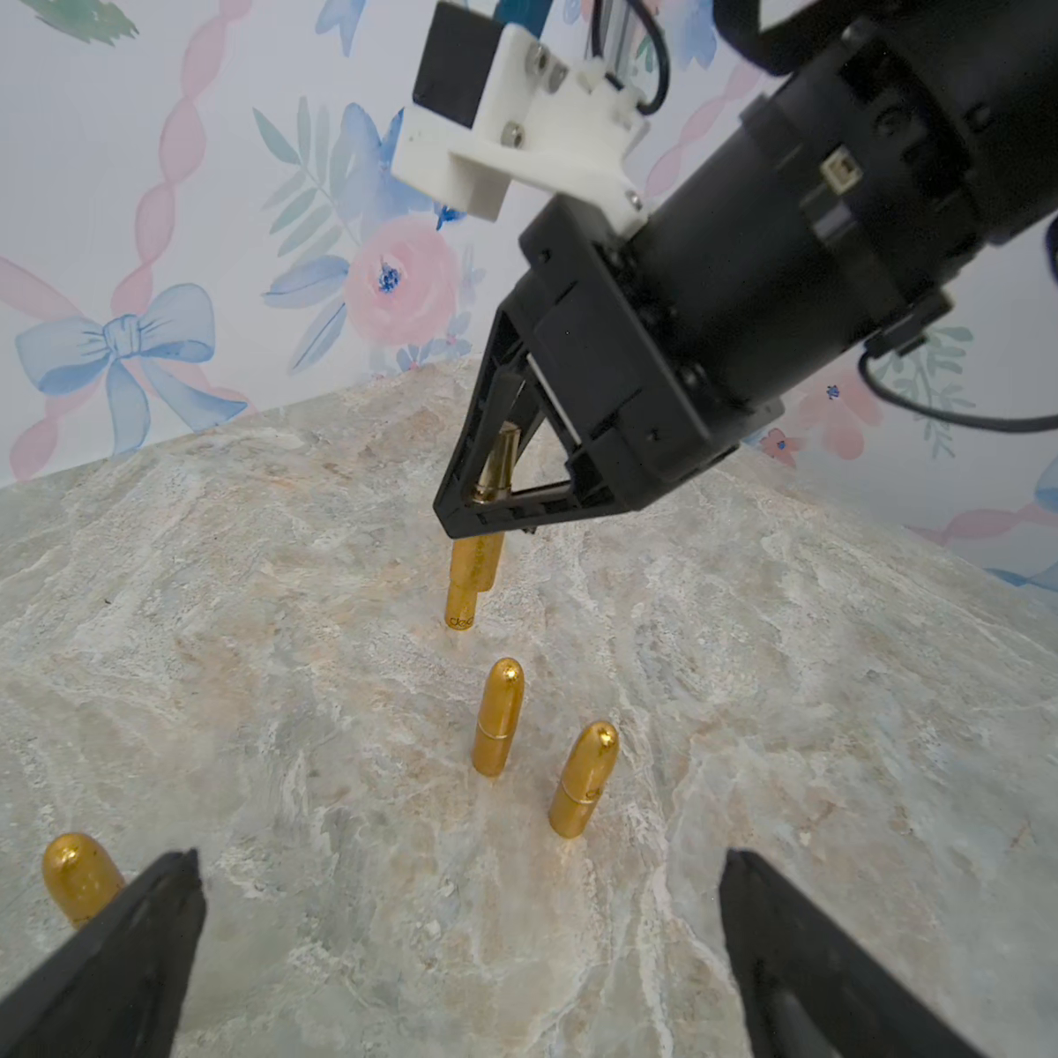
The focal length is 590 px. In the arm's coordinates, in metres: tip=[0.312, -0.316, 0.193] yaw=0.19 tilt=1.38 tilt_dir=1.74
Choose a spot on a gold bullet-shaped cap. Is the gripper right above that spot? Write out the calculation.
Gold bullet-shaped cap: pixel (77, 878)
Going straight down, the gripper lands: below the image
Gap right in the image ~ -0.118 m
Gap up in the image ~ 0.045 m
Image right, in the arm's axes = (cos(yaw), sin(yaw)) = (cos(0.19), sin(0.19)) = (0.982, 0.189)
Image up, in the arm's axes = (-sin(yaw), cos(yaw)) = (-0.189, 0.982)
Move = gap right * image right + gap up * image up = -0.118 * (0.982, 0.189) + 0.045 * (-0.189, 0.982) = (-0.124, 0.022) m
Target = tip + move = (0.312, -0.316) + (-0.124, 0.022) = (0.188, -0.294) m
Length of the move = sqrt((-0.124)**2 + 0.022**2) = 0.126 m
Lined up (within 0.02 m)? 0.126 >= 0.02, so no
